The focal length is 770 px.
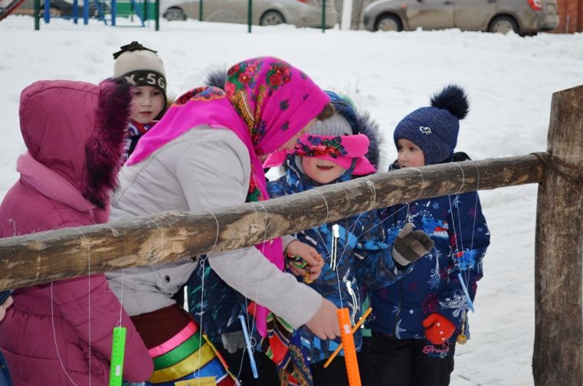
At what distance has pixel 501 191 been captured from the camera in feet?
24.2

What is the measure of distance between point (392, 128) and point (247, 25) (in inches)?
260

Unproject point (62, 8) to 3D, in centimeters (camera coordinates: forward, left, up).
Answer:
(1380, 408, 328)

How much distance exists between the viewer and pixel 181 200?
8.14 feet

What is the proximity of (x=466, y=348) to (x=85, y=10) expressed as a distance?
9.42 m

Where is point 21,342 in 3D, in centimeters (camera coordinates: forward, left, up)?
(224, 78, -43)

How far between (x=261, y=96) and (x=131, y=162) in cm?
48

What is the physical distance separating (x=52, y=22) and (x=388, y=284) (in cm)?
1003

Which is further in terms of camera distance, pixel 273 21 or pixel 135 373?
pixel 273 21

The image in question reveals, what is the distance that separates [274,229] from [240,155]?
0.26 metres

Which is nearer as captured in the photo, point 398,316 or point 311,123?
point 311,123

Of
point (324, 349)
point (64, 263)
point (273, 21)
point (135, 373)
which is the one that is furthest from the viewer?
point (273, 21)

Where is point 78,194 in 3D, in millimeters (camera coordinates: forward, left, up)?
(2213, 609, -3)

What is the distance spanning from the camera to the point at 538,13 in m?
14.8

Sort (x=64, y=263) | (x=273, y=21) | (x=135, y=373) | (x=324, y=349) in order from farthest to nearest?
(x=273, y=21) > (x=324, y=349) > (x=135, y=373) > (x=64, y=263)

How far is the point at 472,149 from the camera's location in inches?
334

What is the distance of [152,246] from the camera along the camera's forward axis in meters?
2.08

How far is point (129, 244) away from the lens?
2031 mm

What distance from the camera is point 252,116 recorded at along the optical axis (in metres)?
2.56

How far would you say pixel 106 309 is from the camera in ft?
7.36

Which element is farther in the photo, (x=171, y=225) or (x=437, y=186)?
(x=437, y=186)

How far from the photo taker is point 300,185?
309 centimetres

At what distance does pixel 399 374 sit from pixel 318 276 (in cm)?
73
